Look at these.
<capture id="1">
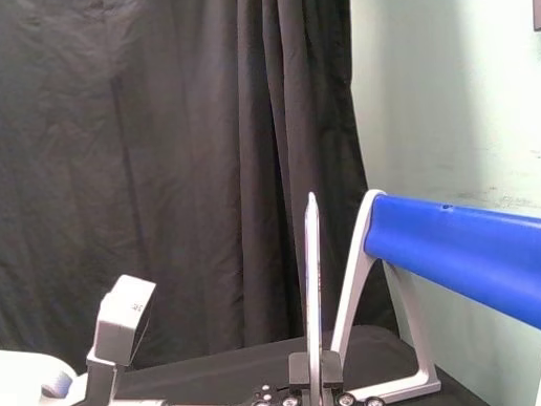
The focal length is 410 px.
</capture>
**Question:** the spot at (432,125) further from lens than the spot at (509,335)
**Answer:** yep

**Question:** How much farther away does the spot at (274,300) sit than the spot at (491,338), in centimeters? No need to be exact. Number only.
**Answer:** 16

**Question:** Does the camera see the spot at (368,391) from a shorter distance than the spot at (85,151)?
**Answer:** yep

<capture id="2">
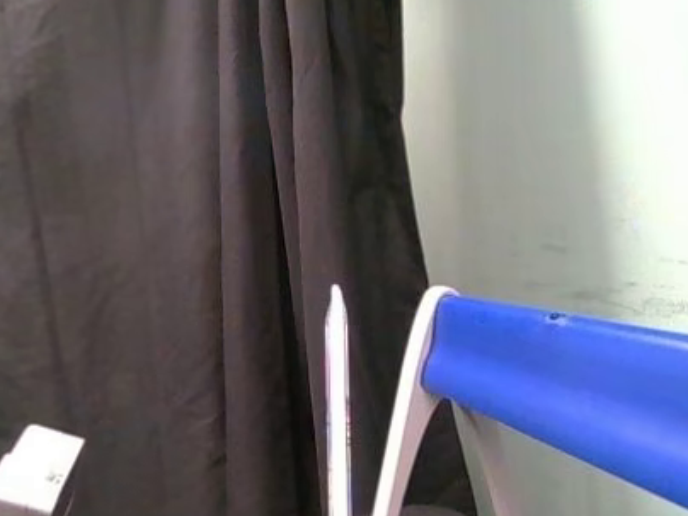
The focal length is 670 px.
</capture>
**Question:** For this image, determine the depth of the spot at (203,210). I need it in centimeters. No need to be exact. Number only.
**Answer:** 107

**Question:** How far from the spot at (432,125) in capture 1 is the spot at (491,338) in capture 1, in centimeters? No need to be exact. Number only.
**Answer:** 49

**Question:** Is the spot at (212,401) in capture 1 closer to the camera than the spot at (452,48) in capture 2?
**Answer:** yep

